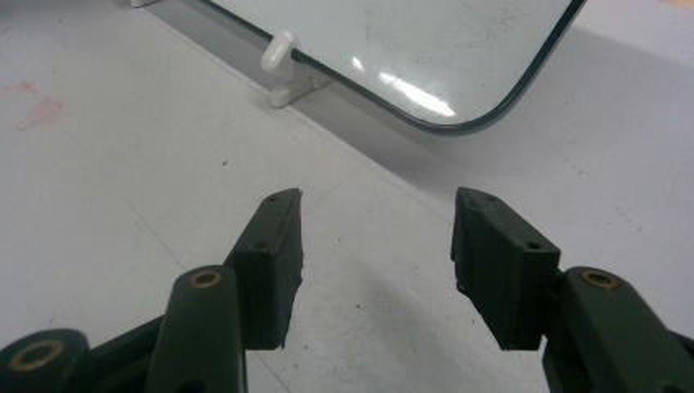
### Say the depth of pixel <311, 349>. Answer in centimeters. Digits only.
12.6

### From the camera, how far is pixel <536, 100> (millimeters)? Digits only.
209

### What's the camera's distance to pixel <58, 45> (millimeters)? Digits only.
238

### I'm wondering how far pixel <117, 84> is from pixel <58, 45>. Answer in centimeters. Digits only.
6.9

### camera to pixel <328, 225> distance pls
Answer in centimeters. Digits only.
15.7

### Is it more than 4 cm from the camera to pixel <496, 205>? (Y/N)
Y.

